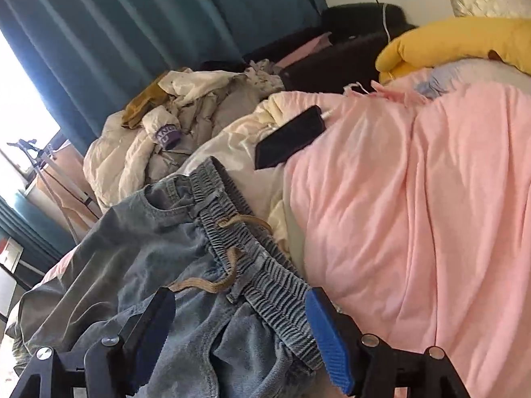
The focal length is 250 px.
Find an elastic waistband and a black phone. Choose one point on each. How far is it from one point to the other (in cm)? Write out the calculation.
Elastic waistband: at (269, 282), depth ~ 22.2 cm
Black phone: at (298, 133), depth ~ 36.5 cm
Difference across the image ~ 21.0 cm
Depth difference = 36.5 - 22.2 = 14.3 cm
Straight-line distance = sqrt(difference across the image**2 + depth difference**2) = sqrt(21.0**2 + 14.3**2) = 25.4 cm
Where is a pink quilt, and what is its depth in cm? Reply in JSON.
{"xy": [423, 208], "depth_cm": 18.7}
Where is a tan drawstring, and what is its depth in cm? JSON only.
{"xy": [233, 253], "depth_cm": 27.0}
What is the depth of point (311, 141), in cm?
33.6
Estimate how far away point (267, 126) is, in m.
0.469
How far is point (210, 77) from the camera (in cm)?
80.1
